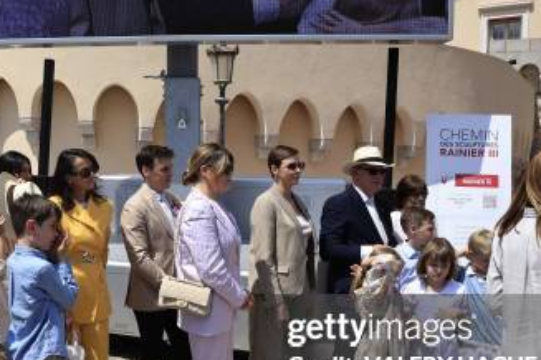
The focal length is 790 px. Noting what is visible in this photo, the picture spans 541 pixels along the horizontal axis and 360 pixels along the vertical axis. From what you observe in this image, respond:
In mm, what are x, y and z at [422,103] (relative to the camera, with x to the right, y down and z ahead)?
(3008, -1521, 16393)

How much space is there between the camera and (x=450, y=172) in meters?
6.38

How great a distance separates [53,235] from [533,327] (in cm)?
207

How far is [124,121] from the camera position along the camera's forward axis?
48.2 ft

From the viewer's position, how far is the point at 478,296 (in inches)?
178

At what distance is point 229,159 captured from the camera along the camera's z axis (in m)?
4.24

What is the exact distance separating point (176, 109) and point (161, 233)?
3391 millimetres

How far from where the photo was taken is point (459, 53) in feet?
55.2

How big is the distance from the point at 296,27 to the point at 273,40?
0.27 meters

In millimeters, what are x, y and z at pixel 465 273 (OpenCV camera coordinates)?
(1138, 554, 4775)

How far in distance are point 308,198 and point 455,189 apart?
125 centimetres

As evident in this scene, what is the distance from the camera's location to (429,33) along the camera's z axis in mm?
7805

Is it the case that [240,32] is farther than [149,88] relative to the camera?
No

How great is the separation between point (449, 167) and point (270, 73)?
28.9 feet

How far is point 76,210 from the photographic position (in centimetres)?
436

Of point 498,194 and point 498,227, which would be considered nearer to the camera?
point 498,227

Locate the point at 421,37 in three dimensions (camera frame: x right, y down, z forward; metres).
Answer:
(1.40, -1.34, 7.78)

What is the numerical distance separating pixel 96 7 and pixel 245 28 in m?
1.51

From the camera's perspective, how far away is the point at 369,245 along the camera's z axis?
4600mm

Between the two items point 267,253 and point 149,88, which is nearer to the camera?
point 267,253

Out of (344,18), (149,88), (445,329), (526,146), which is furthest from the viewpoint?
(526,146)

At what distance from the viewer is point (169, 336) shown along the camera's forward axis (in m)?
4.77

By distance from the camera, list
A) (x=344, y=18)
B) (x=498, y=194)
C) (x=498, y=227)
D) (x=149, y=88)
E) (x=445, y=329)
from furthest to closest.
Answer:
(x=149, y=88), (x=344, y=18), (x=498, y=194), (x=445, y=329), (x=498, y=227)
